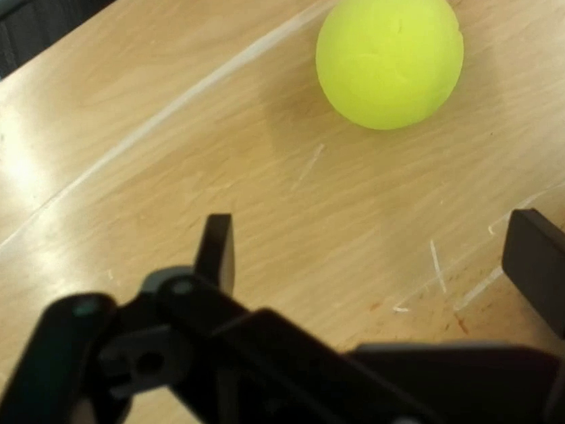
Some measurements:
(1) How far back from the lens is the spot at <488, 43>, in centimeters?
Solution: About 23.3 cm
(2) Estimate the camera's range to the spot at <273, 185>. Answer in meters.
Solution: About 0.248 m
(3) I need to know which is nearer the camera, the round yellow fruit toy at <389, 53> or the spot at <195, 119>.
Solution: The round yellow fruit toy at <389, 53>
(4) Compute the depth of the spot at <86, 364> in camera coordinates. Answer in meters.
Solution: About 0.090 m
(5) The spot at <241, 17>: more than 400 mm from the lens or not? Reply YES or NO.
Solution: NO
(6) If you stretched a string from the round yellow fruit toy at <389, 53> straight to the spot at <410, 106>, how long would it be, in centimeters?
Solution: About 2.3 cm
